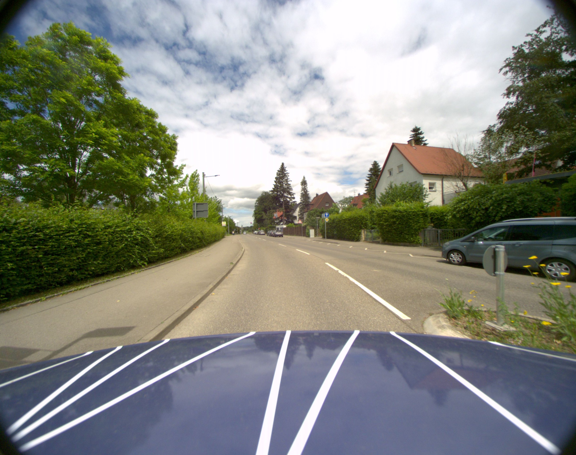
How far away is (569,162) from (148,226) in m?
39.4

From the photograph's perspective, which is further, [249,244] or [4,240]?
[249,244]

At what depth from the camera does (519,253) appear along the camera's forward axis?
6249 mm

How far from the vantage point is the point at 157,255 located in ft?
29.5

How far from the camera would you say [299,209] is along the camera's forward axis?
7878cm

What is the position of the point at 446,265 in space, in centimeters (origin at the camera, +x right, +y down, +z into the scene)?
(666, 152, 857)

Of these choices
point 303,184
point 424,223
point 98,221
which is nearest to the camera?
point 98,221

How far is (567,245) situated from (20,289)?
13.2 meters

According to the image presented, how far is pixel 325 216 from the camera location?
81.3 ft

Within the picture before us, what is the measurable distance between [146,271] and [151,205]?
20.2ft

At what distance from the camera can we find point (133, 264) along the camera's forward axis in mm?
7376

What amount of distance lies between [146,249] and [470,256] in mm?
12433

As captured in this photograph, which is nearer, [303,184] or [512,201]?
[512,201]

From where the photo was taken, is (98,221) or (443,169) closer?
(98,221)

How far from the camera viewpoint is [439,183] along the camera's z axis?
71.9ft

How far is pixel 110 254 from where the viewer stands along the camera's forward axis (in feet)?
20.9

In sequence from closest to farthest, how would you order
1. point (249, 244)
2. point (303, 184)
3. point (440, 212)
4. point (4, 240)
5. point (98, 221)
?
1. point (4, 240)
2. point (98, 221)
3. point (440, 212)
4. point (249, 244)
5. point (303, 184)

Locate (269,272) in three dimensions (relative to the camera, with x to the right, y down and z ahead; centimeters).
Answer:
(-78, 165, 778)

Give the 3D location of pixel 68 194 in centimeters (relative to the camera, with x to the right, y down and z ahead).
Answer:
(-794, -128, 727)

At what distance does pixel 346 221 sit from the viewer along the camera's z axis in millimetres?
22156

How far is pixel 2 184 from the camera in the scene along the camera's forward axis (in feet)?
19.6

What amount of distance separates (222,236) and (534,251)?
111ft

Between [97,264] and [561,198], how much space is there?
17.1 metres
